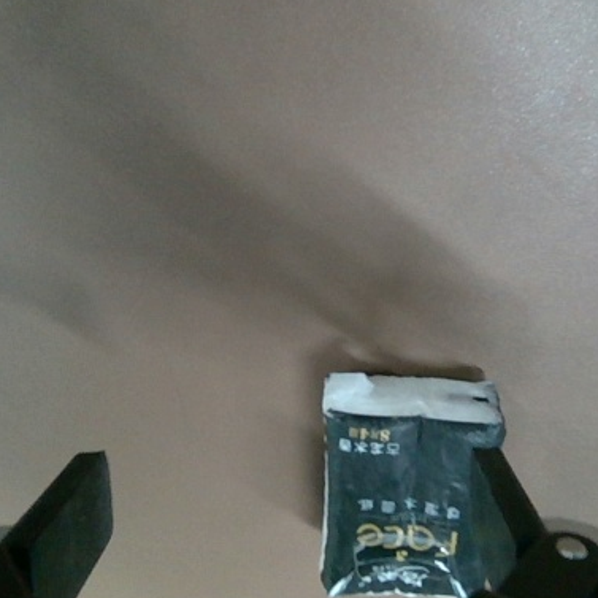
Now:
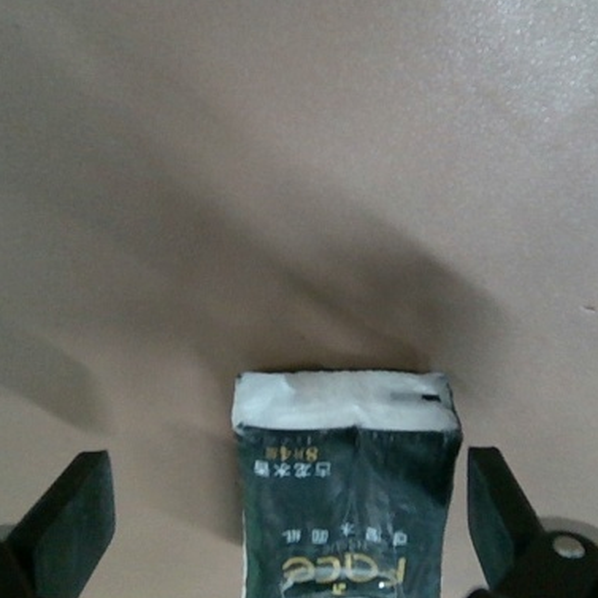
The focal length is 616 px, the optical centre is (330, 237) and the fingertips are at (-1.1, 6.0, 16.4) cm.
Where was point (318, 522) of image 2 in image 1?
[387, 494]
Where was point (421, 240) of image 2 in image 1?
[474, 271]
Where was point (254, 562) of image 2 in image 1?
[334, 526]
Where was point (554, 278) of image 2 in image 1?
[584, 308]
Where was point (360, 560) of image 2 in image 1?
[420, 531]
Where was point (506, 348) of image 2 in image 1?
[545, 364]
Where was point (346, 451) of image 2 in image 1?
[412, 436]
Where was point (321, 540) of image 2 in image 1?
[389, 510]
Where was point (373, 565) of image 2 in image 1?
[430, 536]
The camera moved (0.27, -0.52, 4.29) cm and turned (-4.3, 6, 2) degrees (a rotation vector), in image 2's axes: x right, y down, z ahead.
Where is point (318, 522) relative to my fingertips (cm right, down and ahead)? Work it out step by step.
In image 1: (387, 494)
Lens distortion: small
Corrected for the turn = (387, 494) rotated by (4.3, -6, -2) degrees = (329, 439)
Parallax in y = 439 − 522 = -83 px
Pixels from centre = 439 − 237 = 202 px
Depth = (focal length × move down − pixels from centre × move ahead) / parallax = (616 × (-0.52) − 202 × 4.29) / (-83) = (-320.32 − 866.58) / (-83) = -1186.9 / (-83) = 14.3 cm
Right of the camera = (x − centre x) × depth / focal length = (318 − 330) × 14.3 / 616 = -0.3 cm
Down from the camera = (y − centre y) × depth / focal length = (522 − 237) × 14.3 / 616 = 6.6 cm
From the fingertips = (right, down, depth) − fingertips = (-0.3, 6.6, 14.3) − (-1.1, 6.0, 16.4) = (0.8, 0.6, -2.1) cm
Is that point where the fingertips would close? yes
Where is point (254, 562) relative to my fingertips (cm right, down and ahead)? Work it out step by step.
In image 1: (334, 526)
Lens distortion: small
Corrected for the turn = (334, 526) rotated by (4.3, -6, -2) degrees = (279, 473)
Parallax in y = 473 − 562 = -89 px
Pixels from centre = 473 − 237 = 236 px
Depth = (focal length × move down − pixels from centre × move ahead) / parallax = (616 × (-0.52) − 236 × 4.29) / (-89) = (-320.32 − 1012.44) / (-89) = -1332.76 / (-89) = 15.0 cm
Right of the camera = (x − centre x) × depth / focal length = (254 − 330) × 15.0 / 616 = -1.9 cm
Down from the camera = (y − centre y) × depth / focal length = (562 − 237) × 15.0 / 616 = 7.9 cm
From the fingertips = (right, down, depth) − fingertips = (-1.9, 7.9, 15.0) − (-1.1, 6.0, 16.4) = (-0.8, 1.9, -1.4) cm
Is that point where the fingertips would close? maybe
